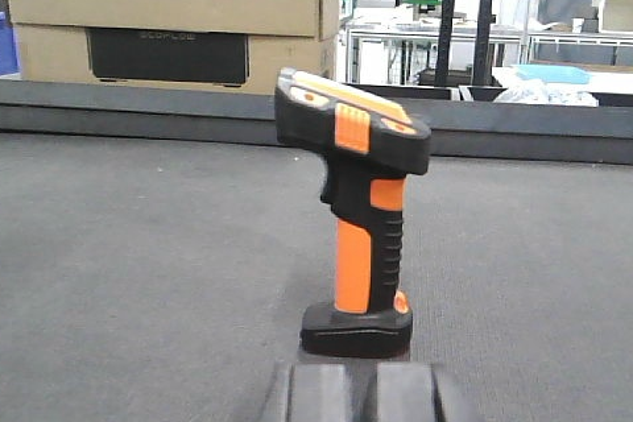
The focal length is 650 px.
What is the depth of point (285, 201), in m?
0.772
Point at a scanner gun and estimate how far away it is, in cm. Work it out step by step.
Pixel: (360, 215)
Endpoints: (352, 87), (352, 356)
Span in the image = 356 - 87 = 269 px
True span ≈ 18.2 cm
Distance = focal length × true span / span in the image = 650 × 18.2 / 269 = 44.0 cm
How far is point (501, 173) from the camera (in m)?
0.912
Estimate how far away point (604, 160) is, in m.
0.984
